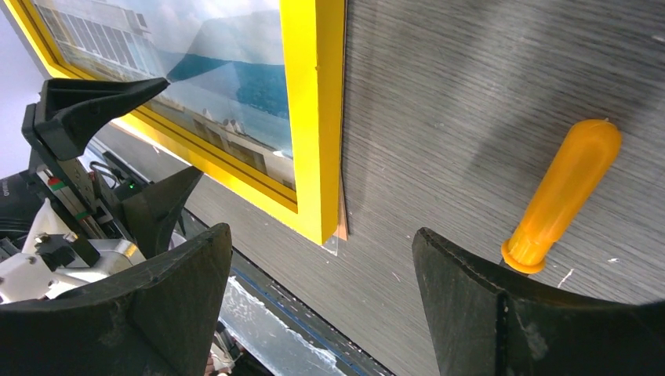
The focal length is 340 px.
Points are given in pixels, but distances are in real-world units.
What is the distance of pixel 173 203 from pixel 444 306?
251 mm

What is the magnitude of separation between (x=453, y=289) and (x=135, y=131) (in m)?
0.43

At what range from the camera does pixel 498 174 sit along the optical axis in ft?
0.51

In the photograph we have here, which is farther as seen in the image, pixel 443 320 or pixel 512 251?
pixel 512 251

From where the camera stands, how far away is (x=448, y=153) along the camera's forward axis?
16.4 cm

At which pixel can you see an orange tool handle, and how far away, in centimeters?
[565, 188], 12.1 centimeters

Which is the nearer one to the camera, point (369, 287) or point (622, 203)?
point (622, 203)

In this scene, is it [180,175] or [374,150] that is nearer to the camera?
[374,150]

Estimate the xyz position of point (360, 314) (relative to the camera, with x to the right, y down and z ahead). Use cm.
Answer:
(3.2, 12.2, 33.7)

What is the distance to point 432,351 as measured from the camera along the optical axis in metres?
0.29

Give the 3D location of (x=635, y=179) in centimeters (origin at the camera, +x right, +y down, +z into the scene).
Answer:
(11.1, -0.5, 12.1)

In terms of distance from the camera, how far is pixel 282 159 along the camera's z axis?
0.795 feet

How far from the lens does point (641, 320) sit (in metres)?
0.04

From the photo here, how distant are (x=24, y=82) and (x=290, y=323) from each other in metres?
0.65

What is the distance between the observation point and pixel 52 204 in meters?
0.20

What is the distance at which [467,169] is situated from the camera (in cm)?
16.2

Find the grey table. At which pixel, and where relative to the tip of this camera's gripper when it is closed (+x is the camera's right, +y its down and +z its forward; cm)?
(455, 95), offset (5.7, -6.0, -0.5)

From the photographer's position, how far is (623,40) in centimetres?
10.2

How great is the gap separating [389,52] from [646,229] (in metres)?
0.12
